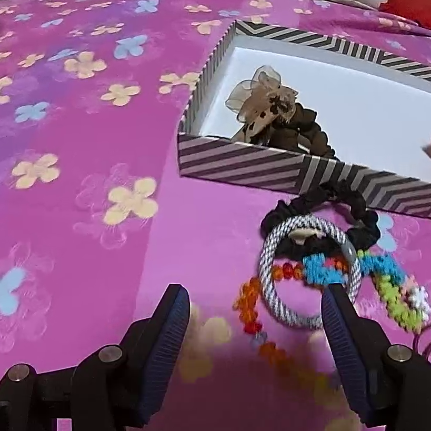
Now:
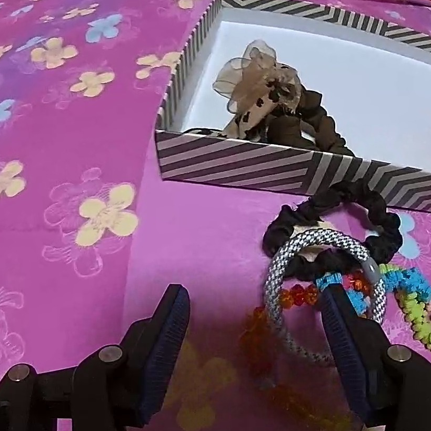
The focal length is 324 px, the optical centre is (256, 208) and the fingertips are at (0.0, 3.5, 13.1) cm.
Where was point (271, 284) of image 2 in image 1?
[265, 260]
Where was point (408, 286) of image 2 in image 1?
[382, 269]
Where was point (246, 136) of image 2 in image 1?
[250, 141]
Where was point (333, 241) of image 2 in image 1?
[317, 226]
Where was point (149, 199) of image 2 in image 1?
[168, 191]
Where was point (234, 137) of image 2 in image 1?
[241, 141]
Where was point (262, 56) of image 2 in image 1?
[268, 79]
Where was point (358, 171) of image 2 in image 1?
[341, 173]
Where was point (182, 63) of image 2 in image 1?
[201, 81]
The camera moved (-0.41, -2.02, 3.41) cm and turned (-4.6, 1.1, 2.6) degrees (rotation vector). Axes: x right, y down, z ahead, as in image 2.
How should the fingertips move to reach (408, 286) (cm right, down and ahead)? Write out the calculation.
Same point in image 1: (382, 269)
Lens distortion: too large to triangulate
Depth by eye: about 14.0 cm
Right of the camera: about 7.3 cm
Down from the camera: about 3.7 cm
From the fingertips = (right, down, depth) - fingertips = (7.3, 3.7, 14.0) - (0.0, 3.5, 13.1) = (7.3, 0.2, 0.9) cm
Between the fingers? no
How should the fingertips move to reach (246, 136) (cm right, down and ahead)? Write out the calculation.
Same point in image 1: (250, 141)
Lens distortion: small
With the camera's turn undone = (250, 141) rotated by (4.6, -1.1, -2.6) degrees = (240, 114)
Disparity in y = 114 - 136 = -22 px
Pixels from centre = 114 - 208 = -94 px
Depth = (focal length * move down - pixels from centre * move ahead) / disparity = (324 * (-2.02) - (-94) * 3.41) / (-22) = (-654.48 - (-320.54)) / (-22) = -333.94 / (-22) = 15.2 cm
Right of the camera = (x - centre x) * depth / focal length = (246 - 256) * 15.2 / 324 = -0.5 cm
Down from the camera = (y - centre y) * depth / focal length = (136 - 208) * 15.2 / 324 = -3.4 cm
From the fingertips = (right, down, depth) - fingertips = (-0.5, -3.4, 15.2) - (0.0, 3.5, 13.1) = (-0.5, -6.9, 2.1) cm
Between the fingers? no
